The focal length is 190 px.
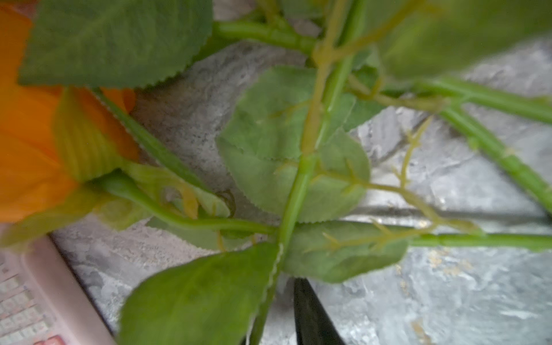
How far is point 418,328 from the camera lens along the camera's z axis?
0.293 feet

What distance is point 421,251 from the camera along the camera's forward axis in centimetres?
8.1

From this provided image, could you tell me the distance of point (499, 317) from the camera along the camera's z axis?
0.273ft

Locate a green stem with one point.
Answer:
(294, 194)

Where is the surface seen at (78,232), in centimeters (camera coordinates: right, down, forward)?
(-10.3, 2.8, 10.3)

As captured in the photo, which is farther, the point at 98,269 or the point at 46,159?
the point at 98,269

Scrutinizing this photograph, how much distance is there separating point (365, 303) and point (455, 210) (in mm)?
53

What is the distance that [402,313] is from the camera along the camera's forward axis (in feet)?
0.291

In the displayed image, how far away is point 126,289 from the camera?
0.108 m

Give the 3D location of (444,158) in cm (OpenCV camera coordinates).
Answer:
(6.5, -0.6, 7.2)

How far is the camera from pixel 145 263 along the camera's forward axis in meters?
0.102

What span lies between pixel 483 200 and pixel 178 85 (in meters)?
0.127

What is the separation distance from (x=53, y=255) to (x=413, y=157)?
184 millimetres

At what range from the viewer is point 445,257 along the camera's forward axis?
8.1cm

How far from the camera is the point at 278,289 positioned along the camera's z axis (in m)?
0.094

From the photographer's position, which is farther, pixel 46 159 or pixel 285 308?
pixel 285 308

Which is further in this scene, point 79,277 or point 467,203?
point 79,277

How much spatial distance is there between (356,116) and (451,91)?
29mm
